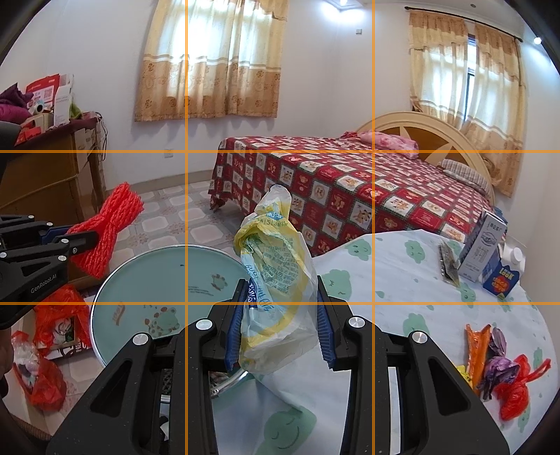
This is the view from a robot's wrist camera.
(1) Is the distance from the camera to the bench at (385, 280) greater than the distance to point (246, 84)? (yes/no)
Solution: no
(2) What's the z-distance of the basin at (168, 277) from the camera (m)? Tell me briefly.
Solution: Somewhere near 0.30 m.
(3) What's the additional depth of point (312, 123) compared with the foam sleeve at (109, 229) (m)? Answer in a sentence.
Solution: Point (312, 123) is farther by 2.51 m.
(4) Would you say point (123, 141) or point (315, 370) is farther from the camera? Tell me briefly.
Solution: Point (123, 141).
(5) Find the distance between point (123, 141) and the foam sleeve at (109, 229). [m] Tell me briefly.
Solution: roughly 1.91 m
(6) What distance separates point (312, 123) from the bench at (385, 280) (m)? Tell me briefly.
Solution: ~2.86 m
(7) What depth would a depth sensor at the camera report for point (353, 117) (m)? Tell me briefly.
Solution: Looks like 2.50 m.
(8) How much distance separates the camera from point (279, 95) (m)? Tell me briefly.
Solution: Approximately 2.18 m.
